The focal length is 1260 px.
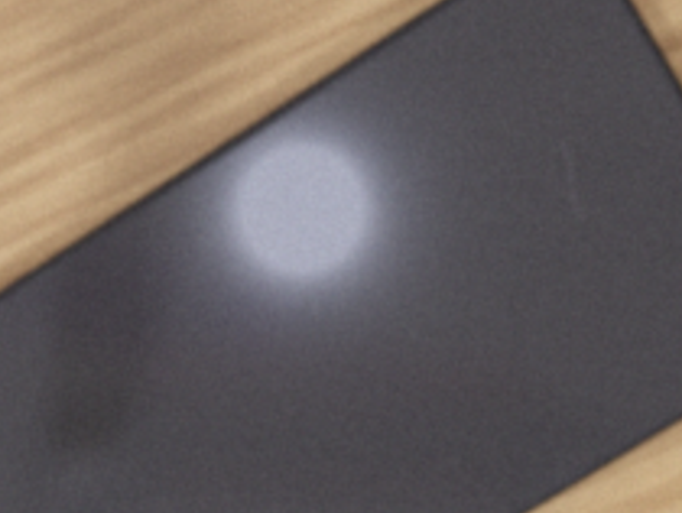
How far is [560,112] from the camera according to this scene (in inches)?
7.17

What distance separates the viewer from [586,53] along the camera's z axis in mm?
182

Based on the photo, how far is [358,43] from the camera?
189mm

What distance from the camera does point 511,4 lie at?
181 mm

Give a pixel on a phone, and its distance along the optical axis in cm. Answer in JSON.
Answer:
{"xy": [293, 378], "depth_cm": 18.4}
